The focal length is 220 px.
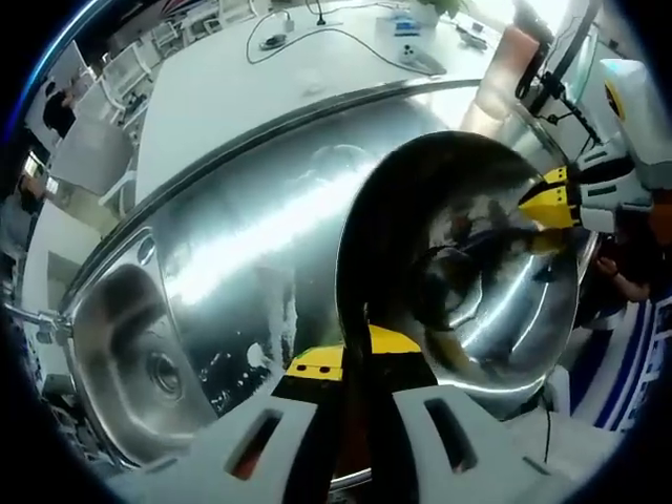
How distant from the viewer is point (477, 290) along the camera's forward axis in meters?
0.17

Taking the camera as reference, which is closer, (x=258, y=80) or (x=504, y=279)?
(x=504, y=279)

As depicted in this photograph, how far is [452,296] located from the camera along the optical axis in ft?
0.54

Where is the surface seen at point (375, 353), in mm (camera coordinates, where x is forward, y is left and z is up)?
(83, -13, -46)

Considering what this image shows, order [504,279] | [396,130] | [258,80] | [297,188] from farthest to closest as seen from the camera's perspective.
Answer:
[258,80]
[396,130]
[297,188]
[504,279]

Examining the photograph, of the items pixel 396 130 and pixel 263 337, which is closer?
pixel 263 337

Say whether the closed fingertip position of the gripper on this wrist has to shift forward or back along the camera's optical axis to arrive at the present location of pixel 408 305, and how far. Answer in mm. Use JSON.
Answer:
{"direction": "forward", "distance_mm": 38}

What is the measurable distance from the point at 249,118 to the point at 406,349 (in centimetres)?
40.4

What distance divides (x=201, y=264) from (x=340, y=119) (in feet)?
0.79

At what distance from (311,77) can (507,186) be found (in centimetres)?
41.9

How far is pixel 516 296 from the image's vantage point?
150mm

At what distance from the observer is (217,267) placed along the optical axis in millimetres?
199

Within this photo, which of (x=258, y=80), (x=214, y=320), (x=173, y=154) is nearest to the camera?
(x=214, y=320)

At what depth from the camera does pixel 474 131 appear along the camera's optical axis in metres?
0.26

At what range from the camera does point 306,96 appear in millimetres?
341

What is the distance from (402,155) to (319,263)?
11.7cm

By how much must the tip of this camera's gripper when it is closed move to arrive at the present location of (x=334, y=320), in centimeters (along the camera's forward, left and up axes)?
(6.0, 0.5, -1.9)

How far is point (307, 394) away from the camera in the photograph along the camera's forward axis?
0.206 feet

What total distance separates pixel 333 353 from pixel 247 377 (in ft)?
0.45

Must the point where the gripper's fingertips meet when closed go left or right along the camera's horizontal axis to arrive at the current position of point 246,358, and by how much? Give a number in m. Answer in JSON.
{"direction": "left", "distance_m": 0.087}

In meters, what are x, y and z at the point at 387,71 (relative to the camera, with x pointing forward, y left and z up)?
(0.377, -0.098, 0.369)

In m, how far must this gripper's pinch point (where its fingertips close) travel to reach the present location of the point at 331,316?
0.06

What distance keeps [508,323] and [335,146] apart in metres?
0.26

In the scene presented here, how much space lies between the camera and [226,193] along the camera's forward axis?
0.22 m

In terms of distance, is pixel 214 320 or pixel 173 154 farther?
pixel 173 154

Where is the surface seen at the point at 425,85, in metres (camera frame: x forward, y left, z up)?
(0.285, -0.137, 0.258)

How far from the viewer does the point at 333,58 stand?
1.308 ft
